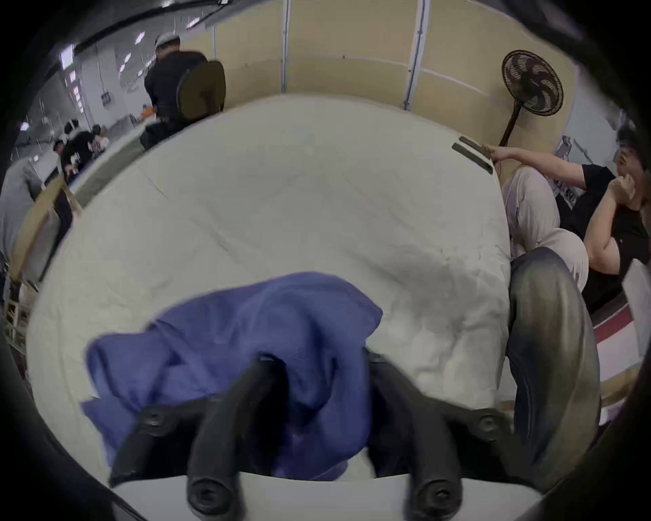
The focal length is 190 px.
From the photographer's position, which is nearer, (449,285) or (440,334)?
(440,334)

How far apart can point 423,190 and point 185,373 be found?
40.8 centimetres

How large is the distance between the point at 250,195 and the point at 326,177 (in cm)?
12.8

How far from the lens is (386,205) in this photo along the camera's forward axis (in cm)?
27.2

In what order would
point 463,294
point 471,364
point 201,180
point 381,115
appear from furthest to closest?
point 381,115
point 201,180
point 463,294
point 471,364

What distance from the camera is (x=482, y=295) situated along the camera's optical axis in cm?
19.8

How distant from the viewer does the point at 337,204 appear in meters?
0.266

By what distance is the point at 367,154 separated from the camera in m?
0.361

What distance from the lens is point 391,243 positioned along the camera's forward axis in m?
0.233

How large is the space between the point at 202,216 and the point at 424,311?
12.58 inches

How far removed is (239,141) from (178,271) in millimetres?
373

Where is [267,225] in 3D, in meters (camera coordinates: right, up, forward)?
(-0.075, 0.047, 0.239)

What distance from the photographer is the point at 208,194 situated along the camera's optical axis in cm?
27.5

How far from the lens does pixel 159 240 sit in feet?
0.722

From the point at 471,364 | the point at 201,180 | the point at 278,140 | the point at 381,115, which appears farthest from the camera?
the point at 381,115

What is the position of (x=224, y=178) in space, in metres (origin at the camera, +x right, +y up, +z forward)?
(-0.184, 0.151, 0.300)

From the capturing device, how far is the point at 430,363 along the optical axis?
0.153 metres

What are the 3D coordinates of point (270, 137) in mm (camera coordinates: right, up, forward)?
(-136, 308, 402)

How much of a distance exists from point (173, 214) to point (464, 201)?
529mm

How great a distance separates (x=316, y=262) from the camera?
0.213 meters

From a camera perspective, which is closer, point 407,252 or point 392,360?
point 392,360

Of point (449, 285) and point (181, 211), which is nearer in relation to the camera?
point (449, 285)

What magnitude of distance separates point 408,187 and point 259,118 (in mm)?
545
